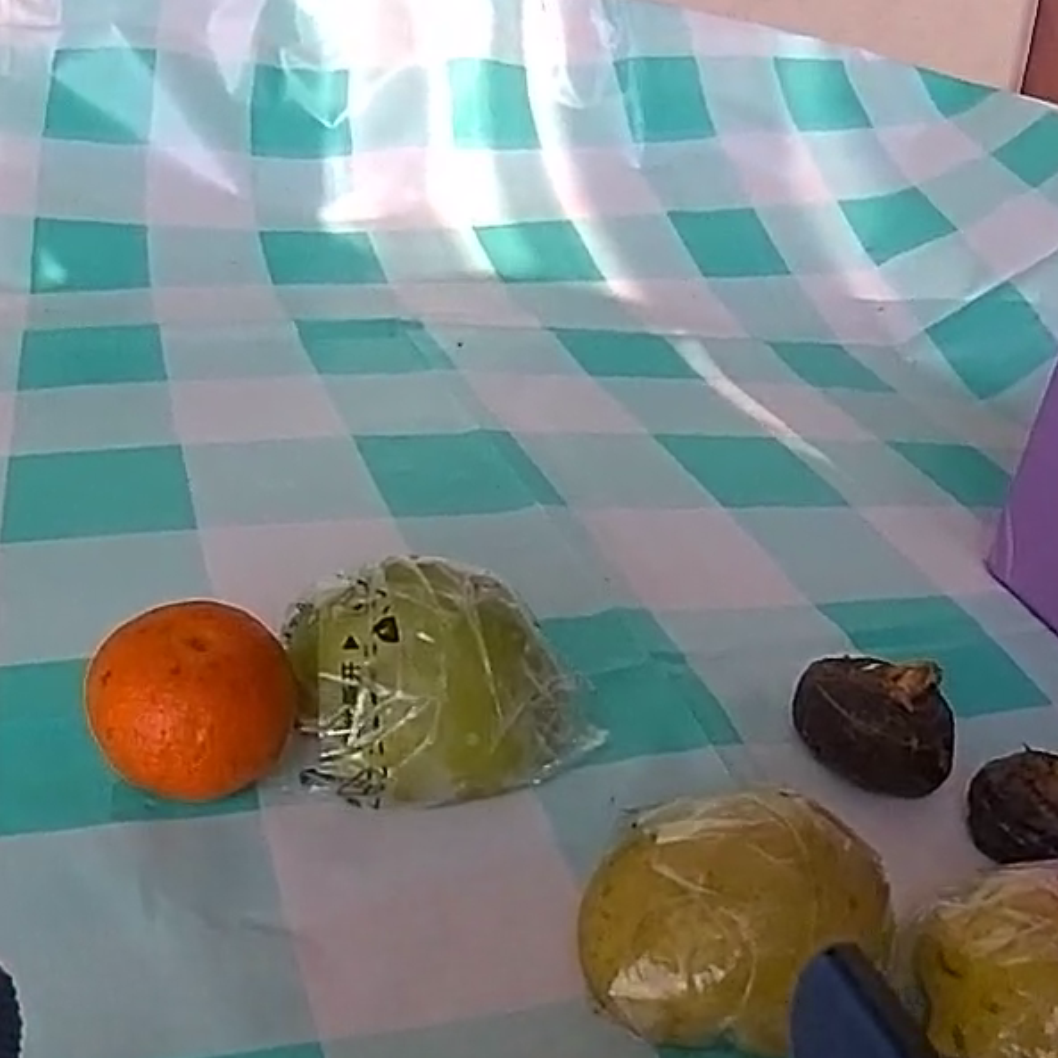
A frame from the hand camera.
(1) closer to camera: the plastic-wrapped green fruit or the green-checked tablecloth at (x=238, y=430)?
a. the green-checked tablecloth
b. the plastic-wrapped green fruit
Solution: b.
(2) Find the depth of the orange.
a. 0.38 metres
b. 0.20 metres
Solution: b.
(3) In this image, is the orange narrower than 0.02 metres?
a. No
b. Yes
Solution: a.
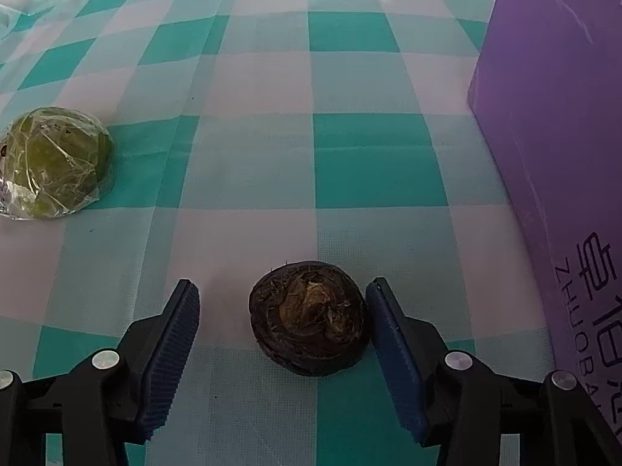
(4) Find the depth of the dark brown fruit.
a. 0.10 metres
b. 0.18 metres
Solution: a.
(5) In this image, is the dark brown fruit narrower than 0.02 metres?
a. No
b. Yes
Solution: a.
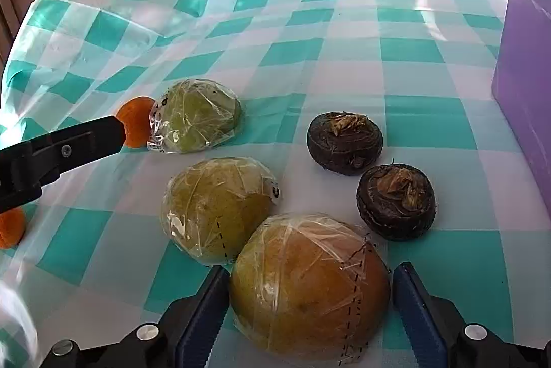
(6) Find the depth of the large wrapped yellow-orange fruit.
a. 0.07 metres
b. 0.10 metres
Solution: b.
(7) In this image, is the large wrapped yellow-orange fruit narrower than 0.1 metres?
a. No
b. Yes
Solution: b.
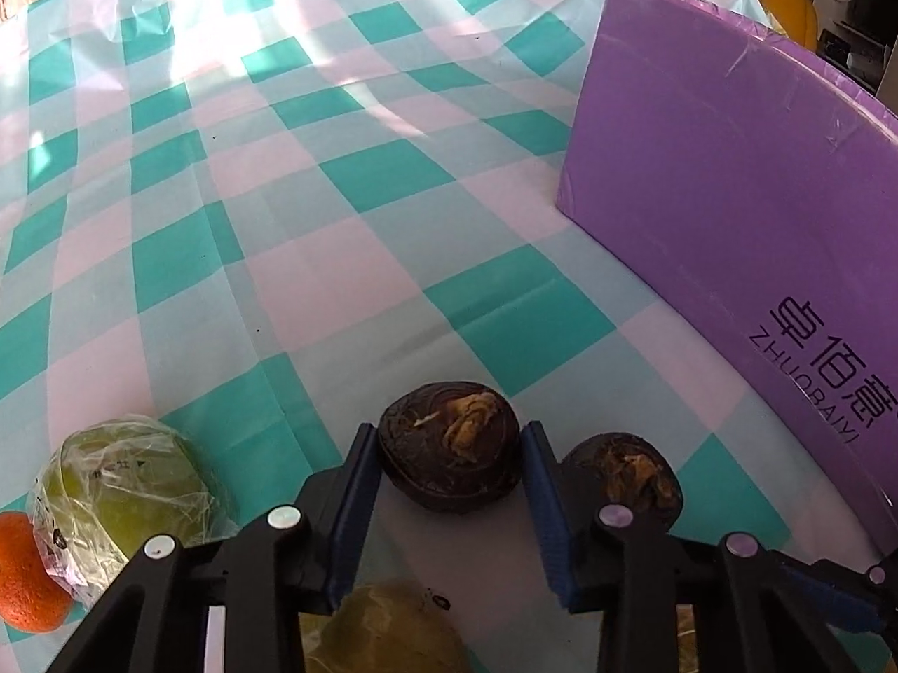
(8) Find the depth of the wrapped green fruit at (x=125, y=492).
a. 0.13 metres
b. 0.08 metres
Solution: b.
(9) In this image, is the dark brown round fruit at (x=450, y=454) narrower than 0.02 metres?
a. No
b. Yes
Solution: a.
